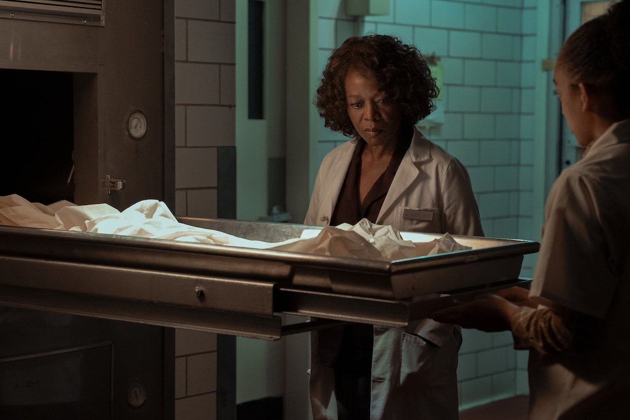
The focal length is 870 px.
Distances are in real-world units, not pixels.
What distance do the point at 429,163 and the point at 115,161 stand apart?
0.98 m

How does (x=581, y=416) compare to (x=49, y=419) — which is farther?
(x=49, y=419)

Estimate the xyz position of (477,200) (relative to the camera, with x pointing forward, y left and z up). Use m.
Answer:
(5.30, -0.99, 0.06)

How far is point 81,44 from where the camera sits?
8.62ft

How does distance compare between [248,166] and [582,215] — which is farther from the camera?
[248,166]

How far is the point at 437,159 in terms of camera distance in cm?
264

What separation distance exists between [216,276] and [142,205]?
74 cm

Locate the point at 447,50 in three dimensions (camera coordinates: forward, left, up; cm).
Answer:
(506, -77, 93)

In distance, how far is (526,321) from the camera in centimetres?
165

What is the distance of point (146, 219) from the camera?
230cm

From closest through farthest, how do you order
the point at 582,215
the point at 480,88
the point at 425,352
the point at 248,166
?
1. the point at 582,215
2. the point at 425,352
3. the point at 248,166
4. the point at 480,88

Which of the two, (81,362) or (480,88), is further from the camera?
(480,88)

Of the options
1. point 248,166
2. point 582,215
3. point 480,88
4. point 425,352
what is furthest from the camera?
point 480,88

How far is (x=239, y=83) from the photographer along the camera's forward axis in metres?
4.25

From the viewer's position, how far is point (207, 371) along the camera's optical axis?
10.6ft

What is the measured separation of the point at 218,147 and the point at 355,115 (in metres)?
0.70

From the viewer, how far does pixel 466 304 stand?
1.77 metres

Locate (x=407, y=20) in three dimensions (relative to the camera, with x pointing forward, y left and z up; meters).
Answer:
(4.81, -0.51, 1.05)

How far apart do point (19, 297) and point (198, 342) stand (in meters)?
1.17

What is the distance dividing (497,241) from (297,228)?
592 mm

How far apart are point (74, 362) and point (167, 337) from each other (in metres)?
0.37

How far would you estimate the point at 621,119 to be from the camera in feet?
5.28

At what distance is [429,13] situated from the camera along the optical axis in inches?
194
